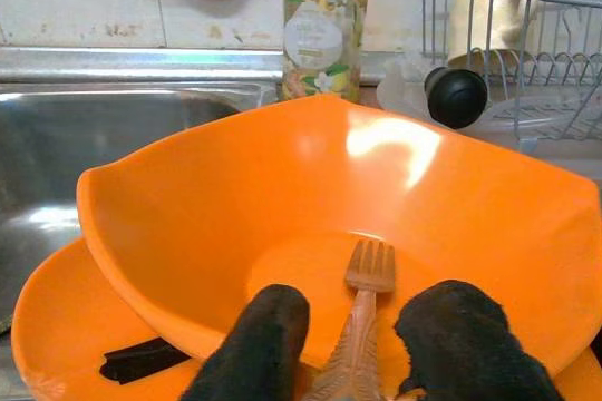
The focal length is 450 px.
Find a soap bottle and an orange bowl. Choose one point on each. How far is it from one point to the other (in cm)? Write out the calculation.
Soap bottle: at (321, 21), depth ≈ 42.1 cm
Orange bowl: at (245, 202), depth ≈ 22.7 cm
Gap across the image ≈ 19.8 cm
Depth gap = 42.1 - 22.7 = 19.4 cm
Distance = √(gap across the image² + depth gap²) = √(19.8² + 19.4²) = 27.7 cm
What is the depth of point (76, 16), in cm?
52.7
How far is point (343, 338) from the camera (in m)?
0.14
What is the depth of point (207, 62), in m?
0.54
